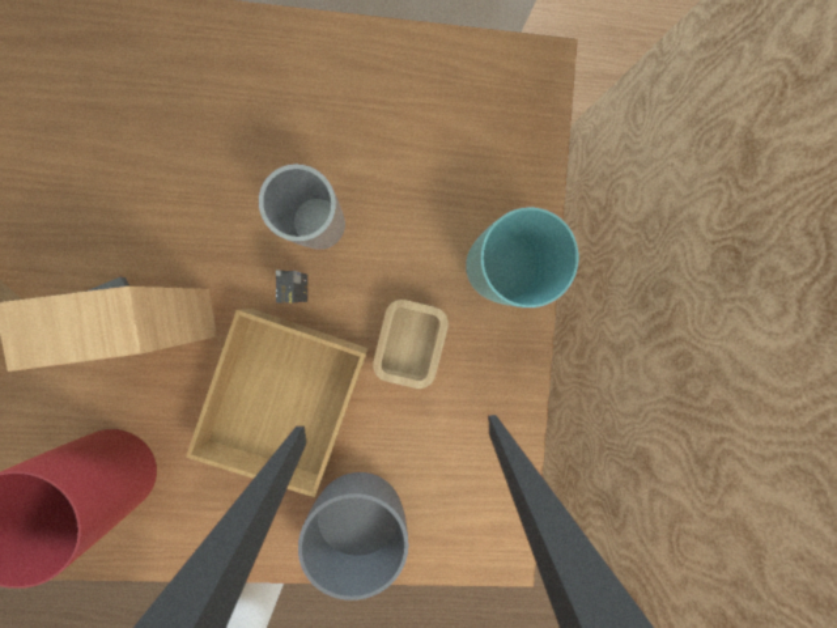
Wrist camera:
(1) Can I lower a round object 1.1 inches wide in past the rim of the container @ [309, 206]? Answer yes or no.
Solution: Yes.
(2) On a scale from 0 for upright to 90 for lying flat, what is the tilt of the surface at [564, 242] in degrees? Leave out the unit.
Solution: 1
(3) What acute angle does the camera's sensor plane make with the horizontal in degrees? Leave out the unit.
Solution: 5
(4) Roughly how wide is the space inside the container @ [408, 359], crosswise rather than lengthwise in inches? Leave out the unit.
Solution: 1.9
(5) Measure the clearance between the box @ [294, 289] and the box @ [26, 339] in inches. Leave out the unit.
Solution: 3.3
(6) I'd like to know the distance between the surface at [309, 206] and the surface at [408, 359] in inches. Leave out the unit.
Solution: 7.5
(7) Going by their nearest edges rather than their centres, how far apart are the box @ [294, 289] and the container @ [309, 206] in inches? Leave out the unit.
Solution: 1.0
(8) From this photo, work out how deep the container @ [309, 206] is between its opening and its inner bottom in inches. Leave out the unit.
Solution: 3.2
